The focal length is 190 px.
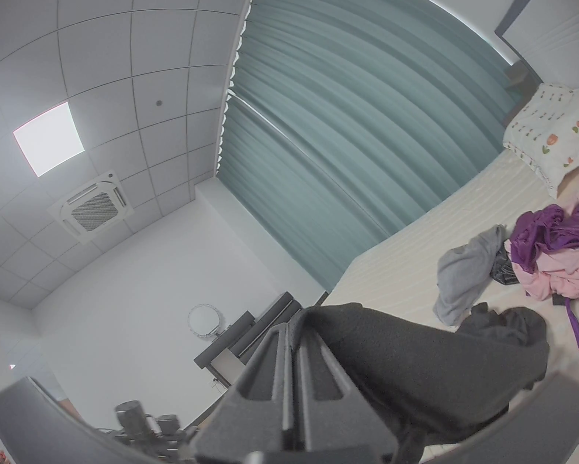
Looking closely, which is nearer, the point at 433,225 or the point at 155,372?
the point at 433,225

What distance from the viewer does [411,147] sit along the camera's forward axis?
1245 millimetres

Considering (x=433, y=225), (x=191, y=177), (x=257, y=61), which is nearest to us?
(x=433, y=225)

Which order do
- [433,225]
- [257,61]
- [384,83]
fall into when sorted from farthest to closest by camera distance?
[257,61]
[384,83]
[433,225]

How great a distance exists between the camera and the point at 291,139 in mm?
1911

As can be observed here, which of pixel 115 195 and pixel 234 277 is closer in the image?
pixel 115 195

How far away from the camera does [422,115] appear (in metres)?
1.067

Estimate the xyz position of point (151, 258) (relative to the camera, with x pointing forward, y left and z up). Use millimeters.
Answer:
(2653, 2233, -441)

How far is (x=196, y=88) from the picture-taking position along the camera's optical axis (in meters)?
1.716

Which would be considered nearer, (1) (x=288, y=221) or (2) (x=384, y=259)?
(2) (x=384, y=259)

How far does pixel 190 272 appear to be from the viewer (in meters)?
2.805

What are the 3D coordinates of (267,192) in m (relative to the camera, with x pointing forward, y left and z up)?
(2.651, 0.304, 0.557)

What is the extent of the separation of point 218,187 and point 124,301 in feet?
8.039

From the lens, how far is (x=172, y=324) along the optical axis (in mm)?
2369

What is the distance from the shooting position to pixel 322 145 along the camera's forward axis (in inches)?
68.11

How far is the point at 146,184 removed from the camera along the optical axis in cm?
222.5

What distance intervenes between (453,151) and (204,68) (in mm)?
2491

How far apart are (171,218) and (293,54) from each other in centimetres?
307.2

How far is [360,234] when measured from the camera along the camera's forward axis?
201.7cm

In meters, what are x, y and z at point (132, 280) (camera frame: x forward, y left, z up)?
(2.401, 2.435, -0.765)

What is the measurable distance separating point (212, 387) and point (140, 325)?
1.371 meters

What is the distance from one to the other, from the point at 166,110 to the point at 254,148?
1.172m

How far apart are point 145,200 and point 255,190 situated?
168.7cm
